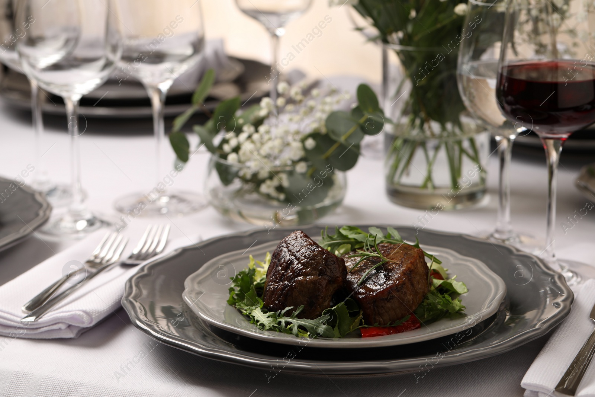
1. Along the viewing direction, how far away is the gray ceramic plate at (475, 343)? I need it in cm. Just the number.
56.9
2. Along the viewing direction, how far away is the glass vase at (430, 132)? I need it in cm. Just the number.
86.7
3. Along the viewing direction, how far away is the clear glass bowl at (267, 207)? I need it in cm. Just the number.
82.7
